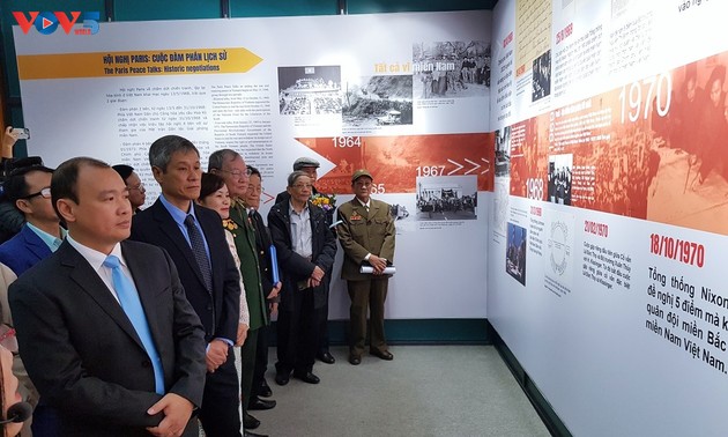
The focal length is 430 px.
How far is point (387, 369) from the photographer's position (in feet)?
11.8

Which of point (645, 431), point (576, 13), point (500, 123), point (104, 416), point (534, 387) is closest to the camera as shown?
point (104, 416)

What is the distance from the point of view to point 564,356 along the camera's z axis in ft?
7.85

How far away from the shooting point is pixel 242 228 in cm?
241

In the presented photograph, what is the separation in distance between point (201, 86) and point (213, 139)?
0.48m

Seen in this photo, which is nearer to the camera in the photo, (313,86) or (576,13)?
(576,13)

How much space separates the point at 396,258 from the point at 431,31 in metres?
2.07

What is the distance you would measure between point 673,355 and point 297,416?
2214 millimetres

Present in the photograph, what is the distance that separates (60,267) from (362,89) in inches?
125

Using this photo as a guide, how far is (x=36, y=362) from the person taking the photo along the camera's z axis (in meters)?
1.12

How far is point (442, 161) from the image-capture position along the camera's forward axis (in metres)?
3.98

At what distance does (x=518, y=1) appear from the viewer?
3.12 metres

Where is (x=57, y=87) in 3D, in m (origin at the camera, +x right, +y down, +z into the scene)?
(-2.77, -1.18, 3.91)

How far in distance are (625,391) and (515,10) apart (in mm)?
2620

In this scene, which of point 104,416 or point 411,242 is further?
point 411,242

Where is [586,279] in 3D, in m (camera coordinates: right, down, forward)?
(1.09, 0.30, 2.13)

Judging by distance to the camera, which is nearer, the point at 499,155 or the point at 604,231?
the point at 604,231

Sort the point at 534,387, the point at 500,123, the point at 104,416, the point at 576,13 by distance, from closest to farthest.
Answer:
1. the point at 104,416
2. the point at 576,13
3. the point at 534,387
4. the point at 500,123

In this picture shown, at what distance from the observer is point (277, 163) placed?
4.00 m

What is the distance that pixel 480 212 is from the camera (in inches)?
158

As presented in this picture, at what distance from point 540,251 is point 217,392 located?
200cm

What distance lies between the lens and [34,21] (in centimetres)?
386

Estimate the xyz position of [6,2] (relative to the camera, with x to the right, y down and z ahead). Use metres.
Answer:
(-3.21, -1.94, 3.89)
